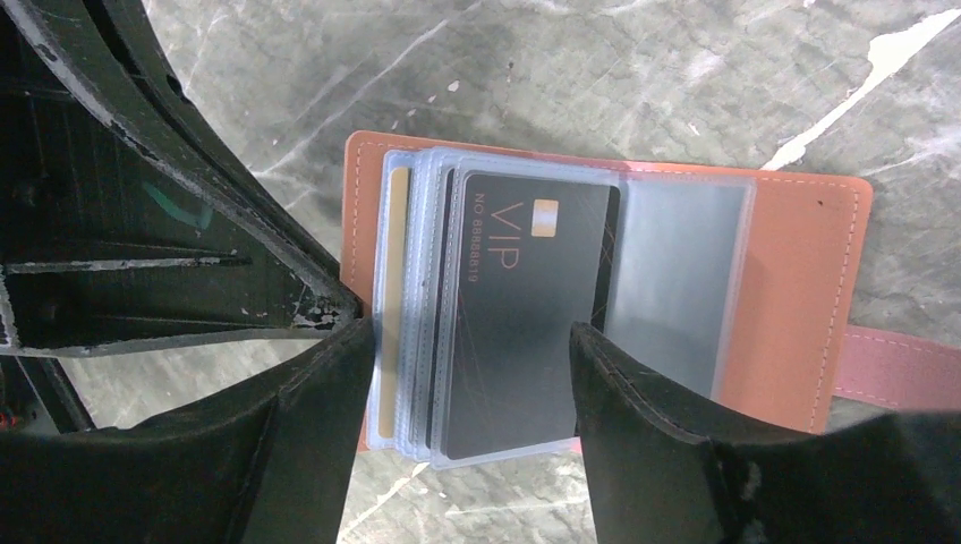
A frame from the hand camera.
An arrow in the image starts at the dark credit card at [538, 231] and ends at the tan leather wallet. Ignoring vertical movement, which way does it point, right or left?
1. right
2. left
1
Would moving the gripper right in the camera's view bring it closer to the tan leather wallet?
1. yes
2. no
1
